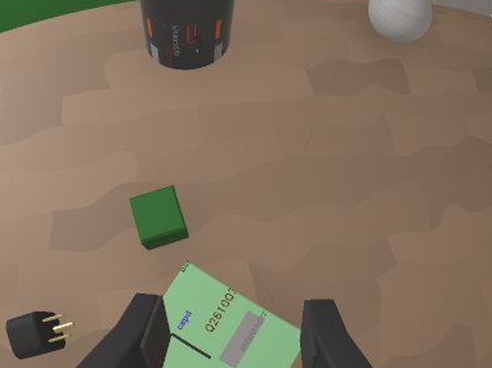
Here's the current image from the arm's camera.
| TCP delta to the charger (meters; positive means right and down and forward) | (-0.119, +0.045, +0.019) |
| Cam view up-or-down from the gripper's centerline for the ball | up |
| distance, fingertips to the cube at (159,218) (meters) | 0.099 |
| the ball depth from viewpoint (meters) | 0.271 |
| jaw tips to pixel (381,125) forward along the gripper's axis (meters) | 0.193 |
| jaw alignment to the box at (220,358) (meters; use signs: + is right and down) | (-0.014, +0.065) |
| pixel (215,22) distance (gripper tips) (meters) | 0.202 |
| wrist-cam vertical offset from the gripper's centerline to pixel (381,125) (meters; use signs: + is down) | -0.029 |
